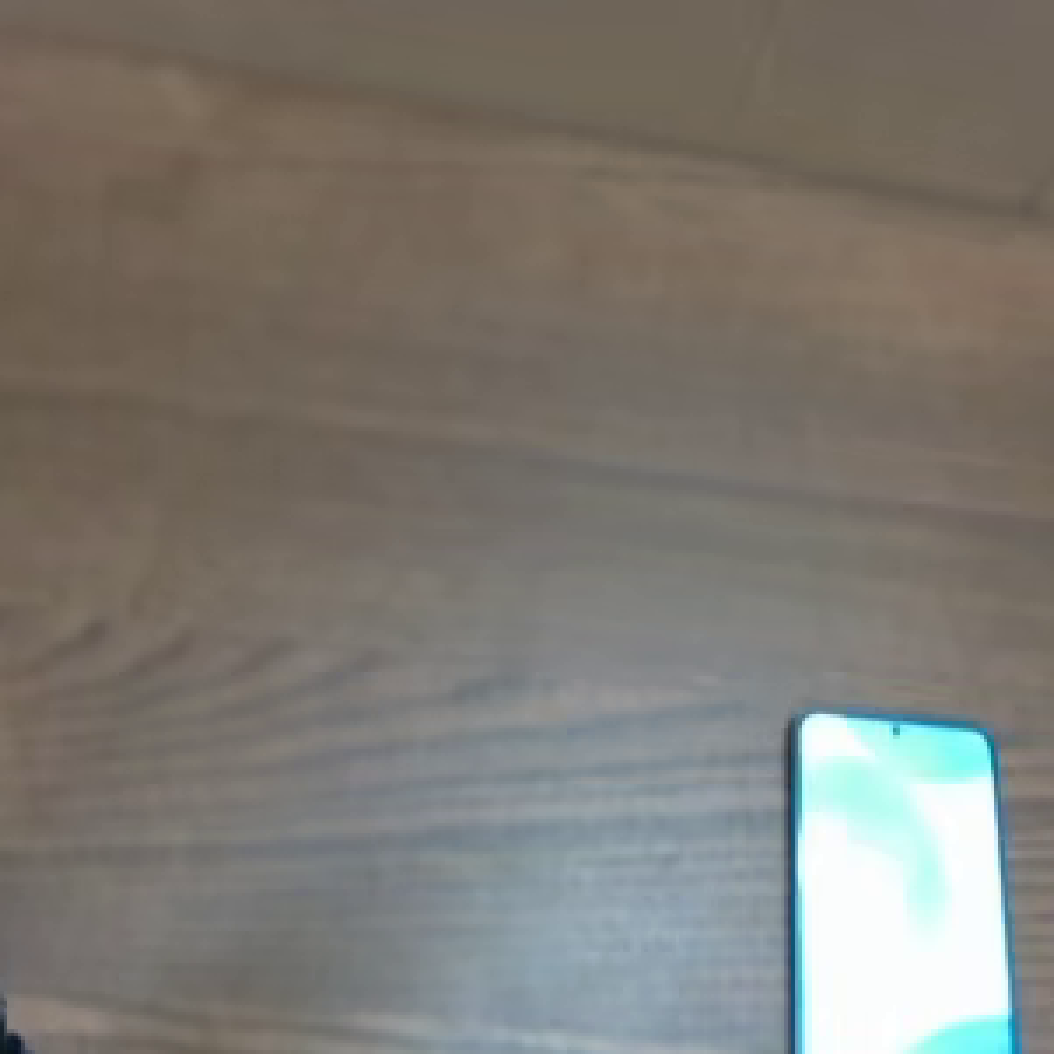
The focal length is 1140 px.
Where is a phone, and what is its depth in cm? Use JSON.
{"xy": [905, 1013], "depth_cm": 37.1}
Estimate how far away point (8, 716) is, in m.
0.372
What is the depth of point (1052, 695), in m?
0.432
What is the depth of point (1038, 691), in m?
0.432
